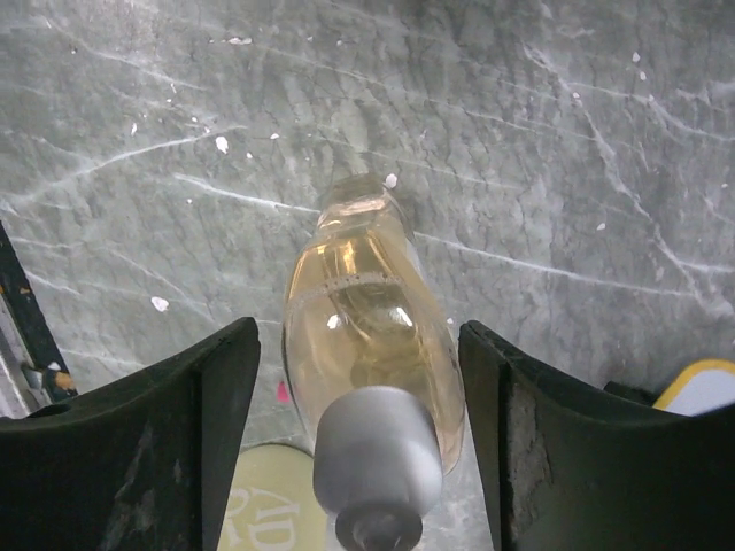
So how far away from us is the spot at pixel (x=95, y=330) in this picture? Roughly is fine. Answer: Around 11 inches
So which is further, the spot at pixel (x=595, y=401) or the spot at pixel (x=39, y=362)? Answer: The spot at pixel (x=39, y=362)
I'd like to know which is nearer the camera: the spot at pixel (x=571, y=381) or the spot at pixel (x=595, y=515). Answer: The spot at pixel (x=595, y=515)
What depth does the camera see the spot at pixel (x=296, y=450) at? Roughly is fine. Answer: Around 13 inches
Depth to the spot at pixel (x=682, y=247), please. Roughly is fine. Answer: Around 11 inches
